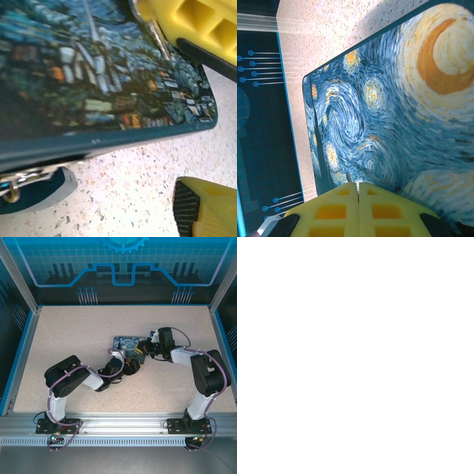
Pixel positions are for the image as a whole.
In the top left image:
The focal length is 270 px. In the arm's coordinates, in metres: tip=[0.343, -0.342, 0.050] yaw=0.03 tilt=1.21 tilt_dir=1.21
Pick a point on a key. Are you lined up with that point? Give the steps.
Key: pixel (158, 39)
Going straight down, the gripper lands at: (22, 203)
Gap right in the picture ≈ -0.005 m (measured in the arm's xy plane; from this camera angle, the point appears right of the landing spot)
Gap up in the picture ≈ 0.040 m
Picture right, in the arm's axes = (cos(yaw), sin(yaw)) = (cos(0.03), sin(0.03)) = (1.000, 0.030)
Picture up, in the arm's axes = (-sin(yaw), cos(yaw)) = (-0.030, 1.000)
Move = gap right · picture right + gap up · picture up = -0.005 · (1.000, 0.030) + 0.040 · (-0.030, 1.000) = (-0.006, 0.040) m
New position = tip + move = (0.343, -0.342) + (-0.006, 0.040) = (0.337, -0.302) m
Length of the move = √((-0.006)² + 0.040²) = 0.040 m
Lined up (within 0.02 m)? 0.040 ≥ 0.02, so no
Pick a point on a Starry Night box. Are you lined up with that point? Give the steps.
Starry Night box: pixel (32, 50)
Going straight down, the gripper lands at: (22, 203)
Gap right in the picture ≈ -0.049 m (measured in the arm's xy plane; from this camera angle, the point appears right of the landing spot)
Gap up in the picture ≈ 0.011 m
Picture right, in the arm's axes = (cos(yaw), sin(yaw)) = (cos(0.03), sin(0.03)) = (1.000, 0.030)
Picture up, in the arm's axes = (-sin(yaw), cos(yaw)) = (-0.030, 1.000)
Move = gap right · picture right + gap up · picture up = -0.049 · (1.000, 0.030) + 0.011 · (-0.030, 1.000) = (-0.049, 0.010) m
New position = tip + move = (0.343, -0.342) + (-0.049, 0.010) = (0.294, -0.332) m
Length of the move = √((-0.049)² + 0.010²) = 0.050 m
Lined up (within 0.02 m)? 0.050 ≥ 0.02, so no
